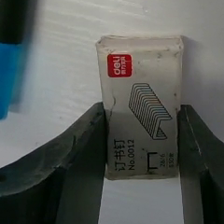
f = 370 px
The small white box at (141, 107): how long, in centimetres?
I'd guess 5.2 centimetres.

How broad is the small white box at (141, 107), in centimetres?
Maybe 2.7 centimetres.

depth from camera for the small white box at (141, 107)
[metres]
It's 0.131 metres away.

